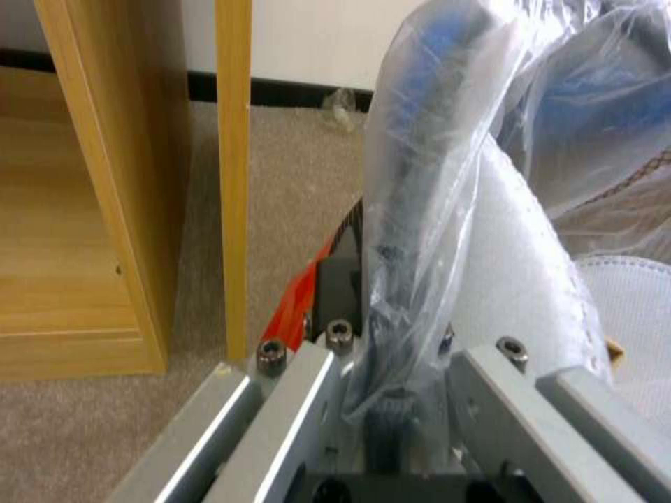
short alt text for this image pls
Gripper holding clear plastic bag near floor
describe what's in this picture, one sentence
A metal gripper has a clear plastic bag between its jaws, with white fabric-like items on the right and wooden furniture on a carpeted floor to the left.
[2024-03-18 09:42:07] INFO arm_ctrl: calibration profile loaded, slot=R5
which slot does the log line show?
Slot R5
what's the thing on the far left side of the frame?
It's a piece of light wooden furniture with an open front.
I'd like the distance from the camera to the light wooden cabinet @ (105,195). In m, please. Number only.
0.276
